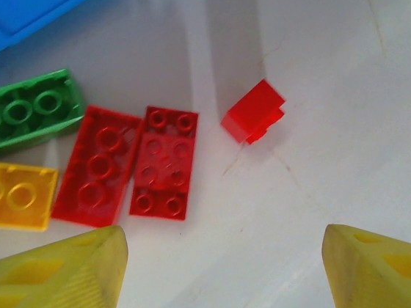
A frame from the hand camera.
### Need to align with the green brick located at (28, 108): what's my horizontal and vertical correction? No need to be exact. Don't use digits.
Left by one hundred eight millimetres, up by sixteen millimetres.

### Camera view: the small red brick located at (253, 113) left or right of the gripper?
Right.

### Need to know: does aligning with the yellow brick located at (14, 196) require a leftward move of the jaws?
Yes.

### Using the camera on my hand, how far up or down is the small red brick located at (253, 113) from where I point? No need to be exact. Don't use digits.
Up by ten millimetres.

